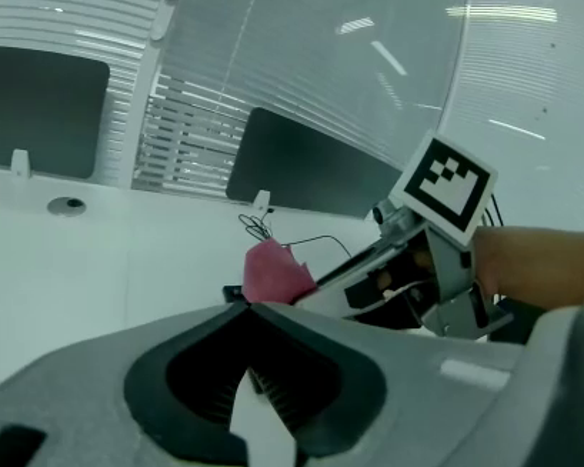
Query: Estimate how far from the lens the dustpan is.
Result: no dustpan visible
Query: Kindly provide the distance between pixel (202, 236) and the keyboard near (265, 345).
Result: no keyboard in view
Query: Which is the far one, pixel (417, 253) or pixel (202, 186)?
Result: pixel (202, 186)
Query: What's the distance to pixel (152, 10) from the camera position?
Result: approx. 22.1 centimetres
